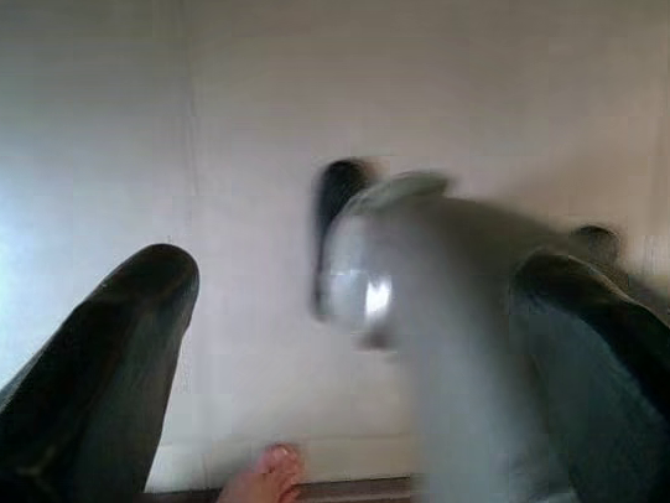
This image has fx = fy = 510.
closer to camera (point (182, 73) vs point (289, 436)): Point (182, 73)
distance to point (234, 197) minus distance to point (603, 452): 21 inches
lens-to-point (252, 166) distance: 23 inches
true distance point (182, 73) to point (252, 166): 5 inches
